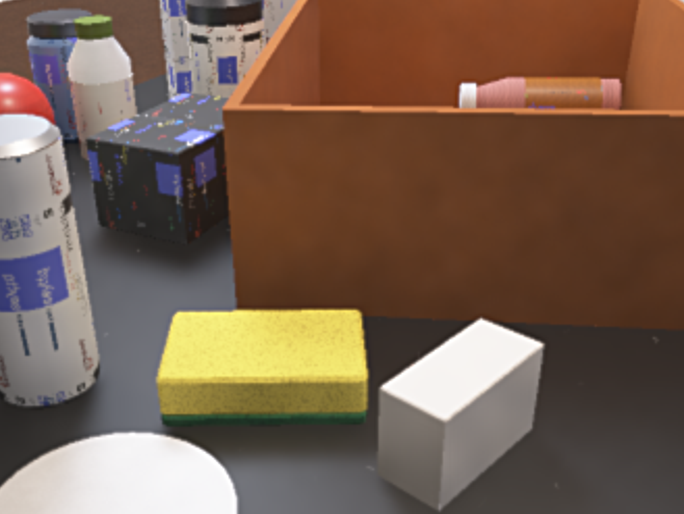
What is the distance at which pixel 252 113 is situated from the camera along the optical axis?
1.418ft

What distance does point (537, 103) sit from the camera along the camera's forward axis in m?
0.747

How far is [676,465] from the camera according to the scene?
1.207 feet

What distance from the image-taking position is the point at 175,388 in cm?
37.8

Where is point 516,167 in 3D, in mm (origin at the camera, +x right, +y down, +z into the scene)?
(88, -45, 434)

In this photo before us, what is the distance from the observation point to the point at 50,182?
0.359m

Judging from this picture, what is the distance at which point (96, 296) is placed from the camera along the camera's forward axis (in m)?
0.501

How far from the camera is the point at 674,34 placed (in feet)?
2.167

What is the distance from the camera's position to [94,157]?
56.6cm

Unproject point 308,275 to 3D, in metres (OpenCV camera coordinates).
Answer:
(-0.019, 0.011, 0.472)

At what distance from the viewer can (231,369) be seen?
38.4 cm
